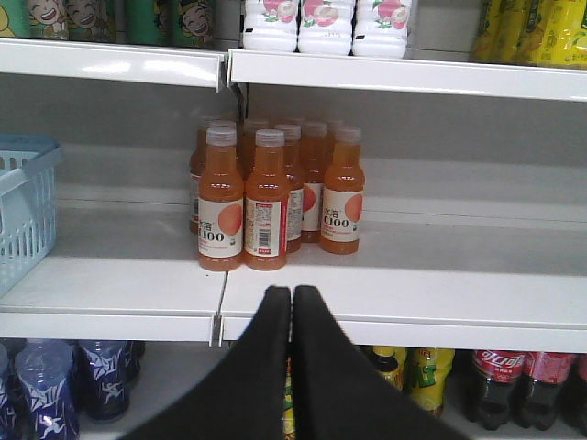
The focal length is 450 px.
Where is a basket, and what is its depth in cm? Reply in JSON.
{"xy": [38, 156], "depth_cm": 57.5}
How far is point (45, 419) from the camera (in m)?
0.658
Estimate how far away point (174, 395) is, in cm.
82.9
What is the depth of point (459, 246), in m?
0.790
